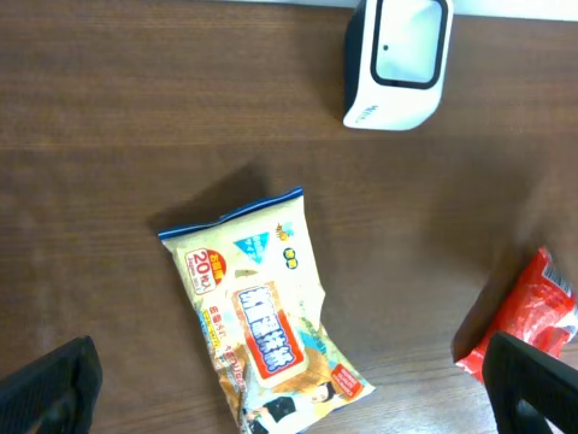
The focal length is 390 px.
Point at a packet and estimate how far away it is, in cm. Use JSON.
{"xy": [243, 258], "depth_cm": 35.5}
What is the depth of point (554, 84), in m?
0.51
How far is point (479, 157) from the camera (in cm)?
47.0
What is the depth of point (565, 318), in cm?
42.1
